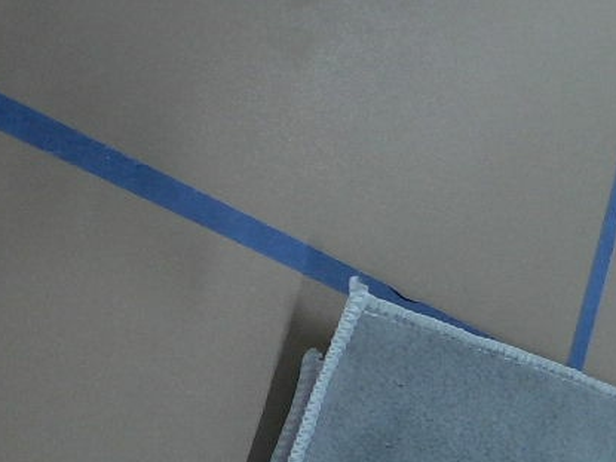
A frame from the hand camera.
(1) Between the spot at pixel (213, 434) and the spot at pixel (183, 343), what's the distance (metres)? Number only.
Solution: 0.032
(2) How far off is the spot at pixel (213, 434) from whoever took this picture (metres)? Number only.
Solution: 0.228
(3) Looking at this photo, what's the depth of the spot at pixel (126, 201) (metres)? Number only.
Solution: 0.214
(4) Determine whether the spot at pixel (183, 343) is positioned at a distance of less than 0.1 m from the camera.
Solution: No.
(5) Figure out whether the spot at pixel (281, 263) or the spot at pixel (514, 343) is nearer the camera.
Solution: spot at pixel (281, 263)
